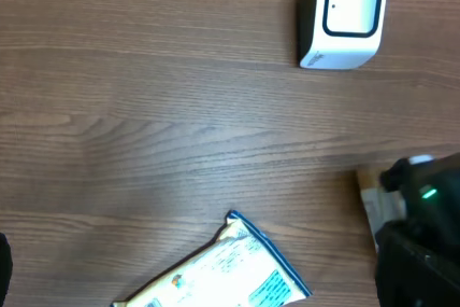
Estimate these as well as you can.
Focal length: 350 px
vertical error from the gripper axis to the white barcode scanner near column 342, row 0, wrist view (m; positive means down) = -0.027
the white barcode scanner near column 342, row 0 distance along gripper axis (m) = 0.373
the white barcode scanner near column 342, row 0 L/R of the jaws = right
